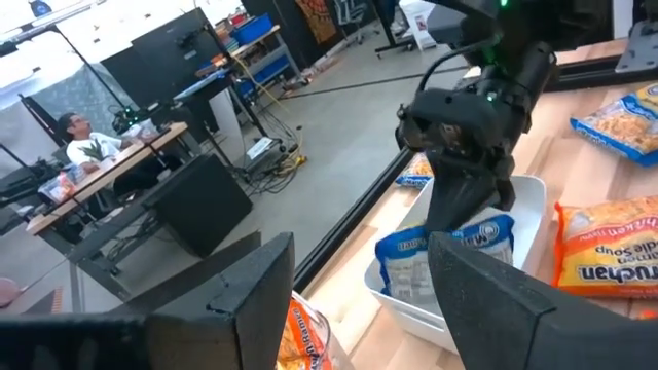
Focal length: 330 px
To centre the packet @ x=607, y=239 in the shot, which way should the camera pan, right or left?
Answer: right
Suppose a check flags an error unless the packet @ x=607, y=239 sits left of the gripper from the camera's view. Would the check pass?
Answer: no
